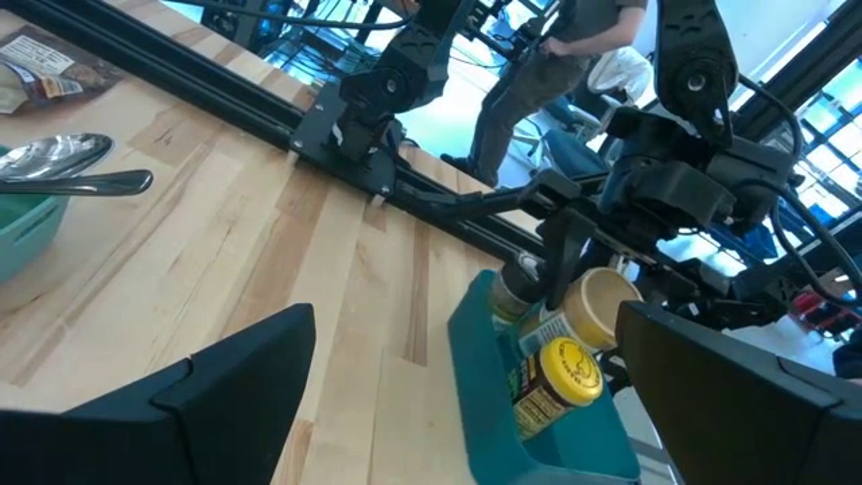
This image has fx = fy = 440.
How long is the can located at (555, 381) at its longest point?
a. 16 millimetres b. 67 millimetres c. 137 millimetres d. 33 millimetres
b
depth from camera for the metal spoon located at (61, 155)
a. 147 millimetres b. 245 millimetres
b
Before I do anything, I need to know how wide the can located at (555, 381) is.
a. 47 millimetres b. 31 millimetres
a
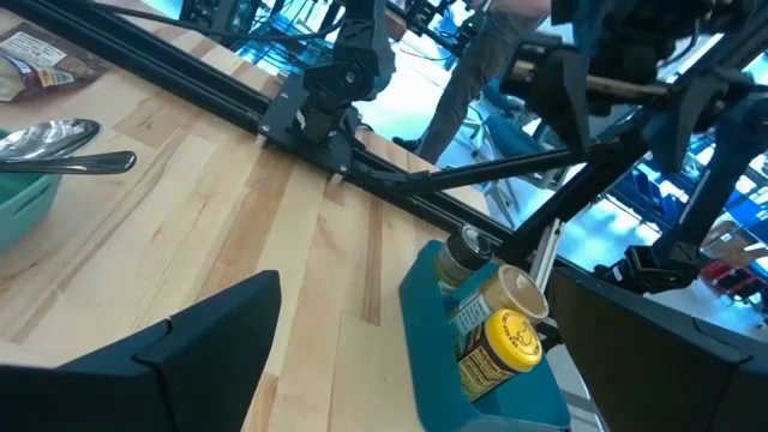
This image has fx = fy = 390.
depth from camera for the metal spoon located at (49, 139)
a. 88 millimetres b. 244 millimetres c. 407 millimetres d. 146 millimetres
b
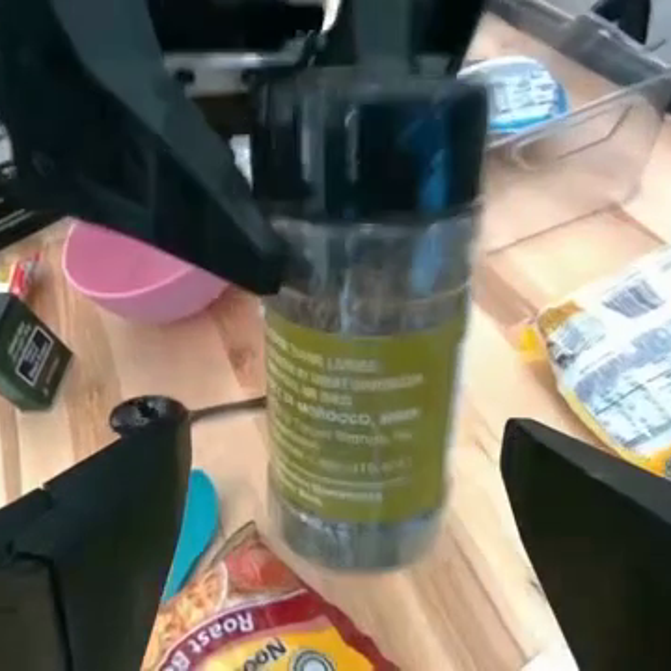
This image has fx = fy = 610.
depth from camera for the black-lidded jar
a. 454 millimetres b. 43 millimetres c. 95 millimetres d. 207 millimetres
c
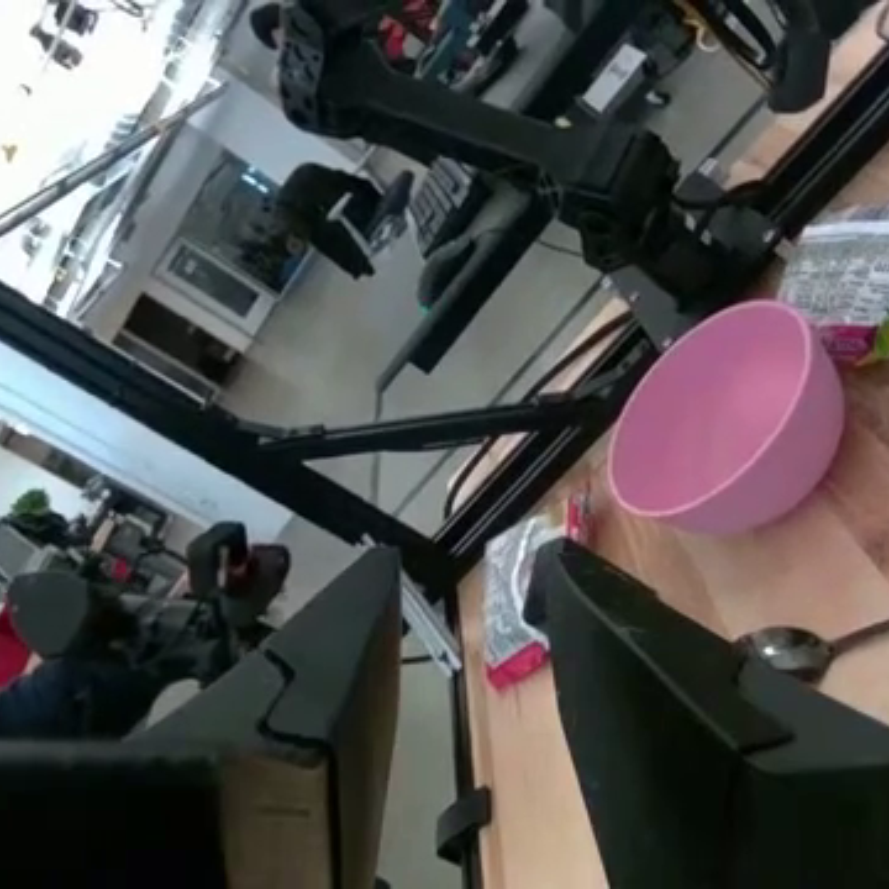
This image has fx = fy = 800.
depth from camera for the pink bowl
a. 1070 millimetres b. 523 millimetres
b
